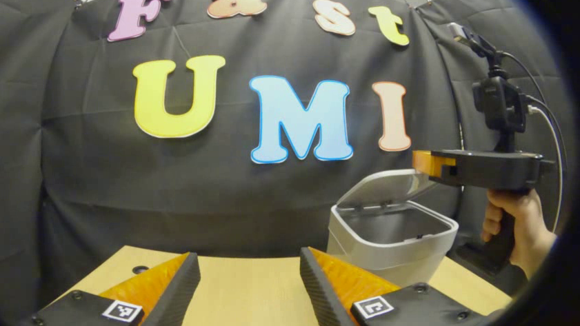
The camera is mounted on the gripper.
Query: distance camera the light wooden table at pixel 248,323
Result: The light wooden table at pixel 248,323 sits about 39.2 centimeters away.
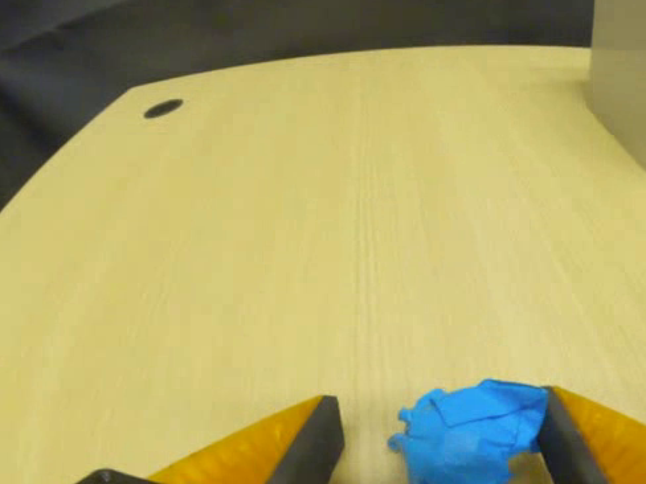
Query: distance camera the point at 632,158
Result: The point at 632,158 sits about 28.4 centimeters away.
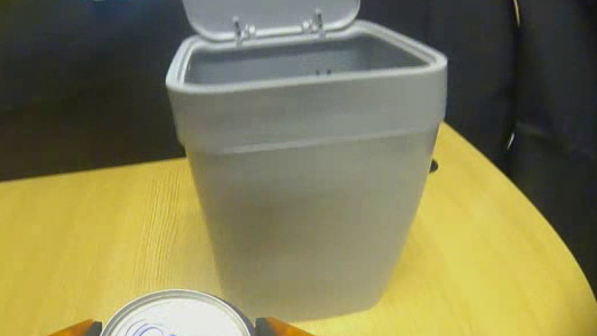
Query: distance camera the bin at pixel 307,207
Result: The bin at pixel 307,207 sits about 25.7 centimeters away.
